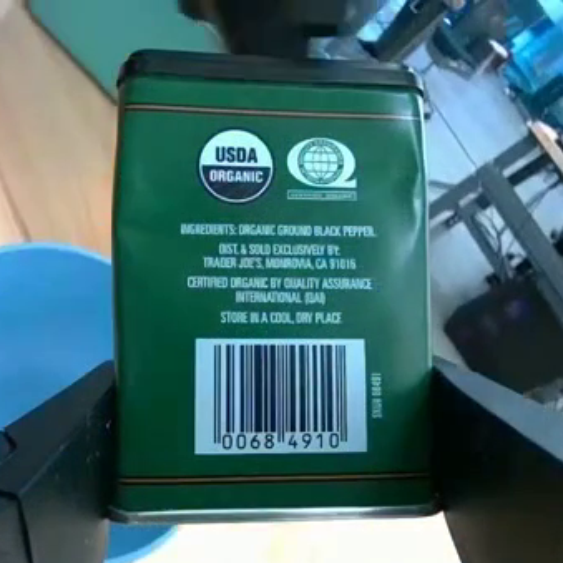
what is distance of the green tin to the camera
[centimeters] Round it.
approx. 9cm
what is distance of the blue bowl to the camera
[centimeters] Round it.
approx. 28cm
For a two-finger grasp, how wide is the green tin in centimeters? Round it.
approx. 5cm
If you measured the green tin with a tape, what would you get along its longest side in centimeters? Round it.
approx. 8cm
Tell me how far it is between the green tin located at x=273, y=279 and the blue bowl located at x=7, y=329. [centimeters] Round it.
approx. 22cm
